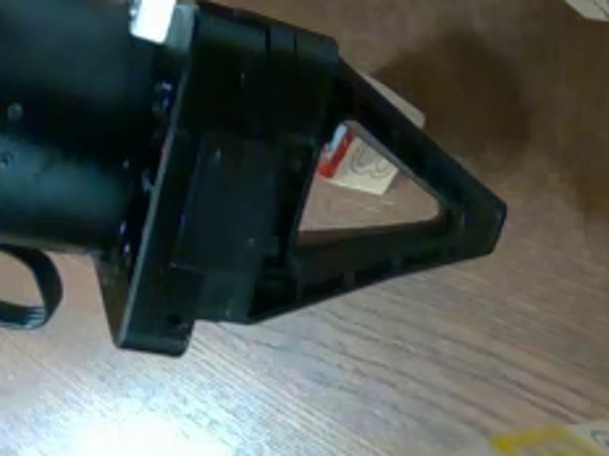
Seen from the camera, the surface at [599, 376] lies at a depth of 23.6 cm.
As the crow flies, the surface at [431, 279] to the surface at [484, 30] is 7.9 cm.
From where the picture was taken, the surface at [240, 224] is about 16.5 cm away.
The surface at [431, 279] lies at roughly 27.2 cm from the camera.
The distance between the lens and the surface at [80, 43] is 17.4 cm.
